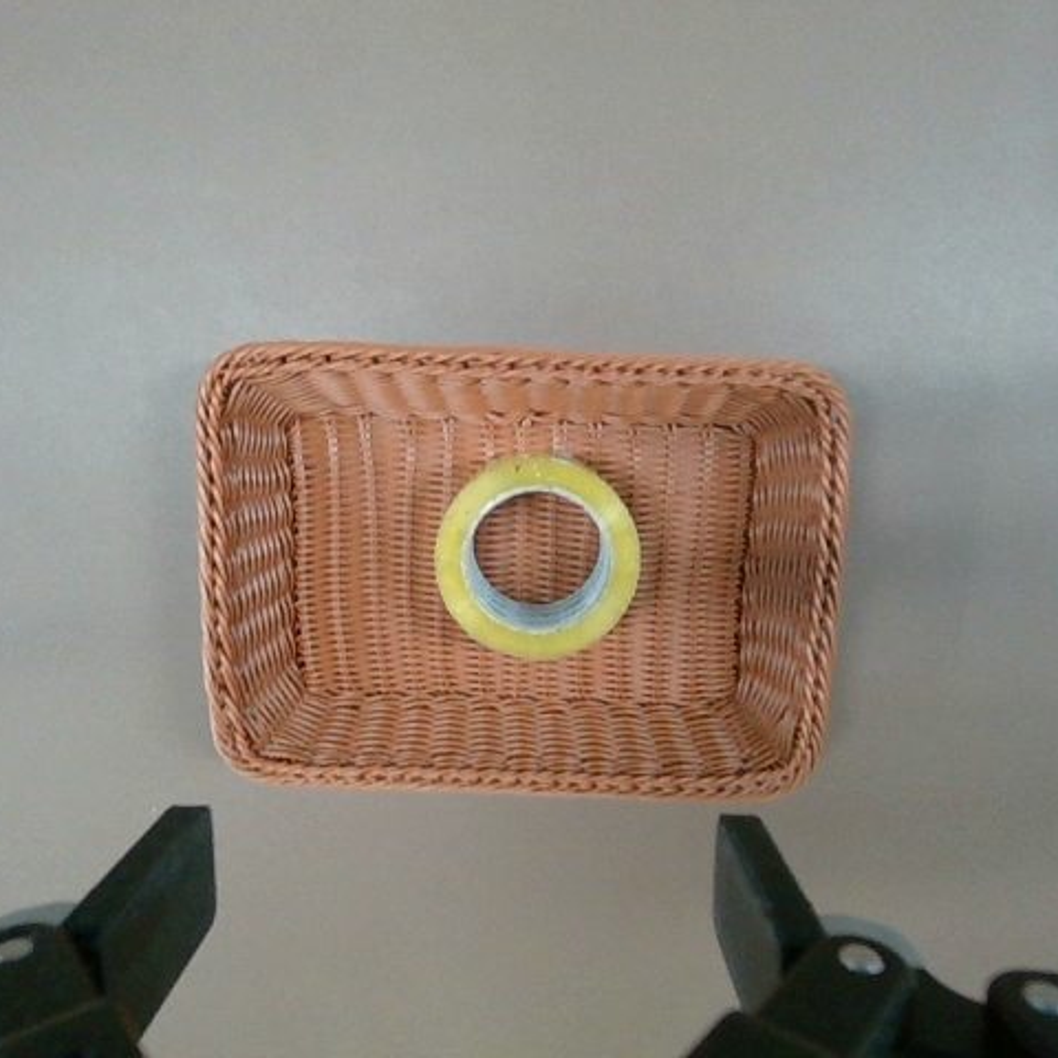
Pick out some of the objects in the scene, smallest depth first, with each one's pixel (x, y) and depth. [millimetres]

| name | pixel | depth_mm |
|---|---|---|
| yellow tape roll | [501, 624] | 477 |
| brown wicker basket | [327, 472] | 510 |

